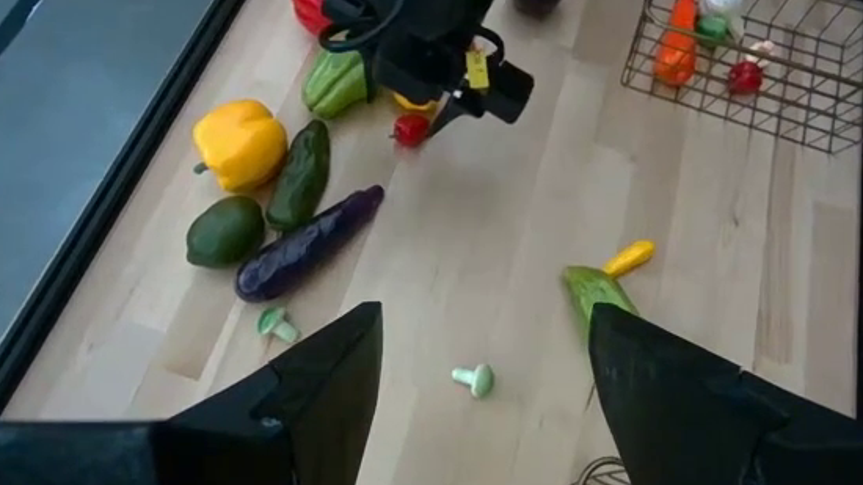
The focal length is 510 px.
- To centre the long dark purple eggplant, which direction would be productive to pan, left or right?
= left
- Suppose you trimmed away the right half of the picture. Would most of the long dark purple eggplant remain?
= yes
